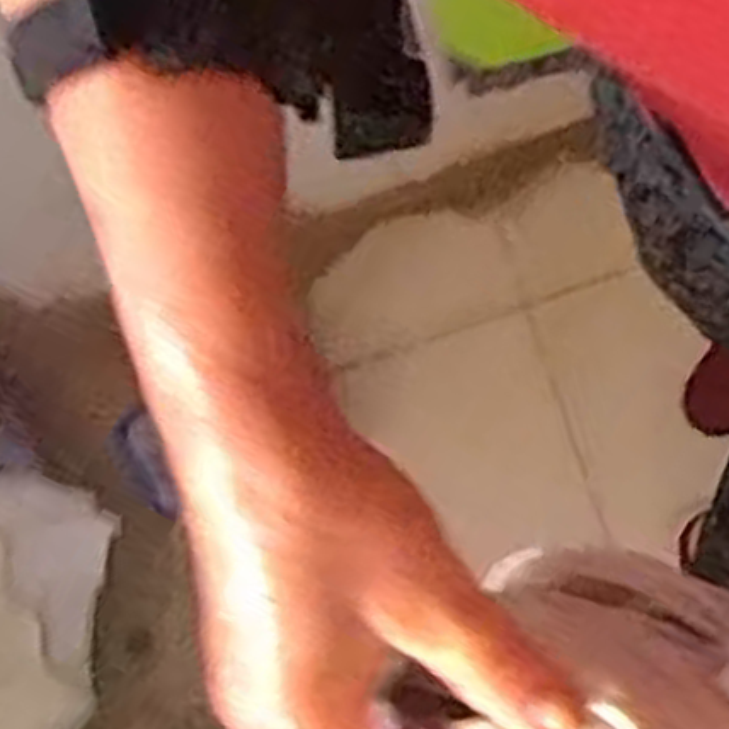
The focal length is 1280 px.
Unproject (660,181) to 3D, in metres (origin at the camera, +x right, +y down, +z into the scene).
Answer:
(0.147, -0.090, 0.632)

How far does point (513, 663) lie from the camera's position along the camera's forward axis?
314mm

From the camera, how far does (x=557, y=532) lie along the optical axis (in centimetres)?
121.3

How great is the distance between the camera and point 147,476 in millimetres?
1085

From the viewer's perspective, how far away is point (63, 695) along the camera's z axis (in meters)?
1.100

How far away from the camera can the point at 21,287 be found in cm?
116.0

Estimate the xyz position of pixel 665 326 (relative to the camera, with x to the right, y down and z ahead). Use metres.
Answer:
(0.295, -0.037, 1.244)

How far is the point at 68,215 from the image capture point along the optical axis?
1155 mm

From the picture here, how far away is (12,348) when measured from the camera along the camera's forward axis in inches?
46.70

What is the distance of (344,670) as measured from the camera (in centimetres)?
31.2

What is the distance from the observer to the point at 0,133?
108.4 centimetres

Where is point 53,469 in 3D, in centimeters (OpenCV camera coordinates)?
(-27.5, 9.5, 115.8)
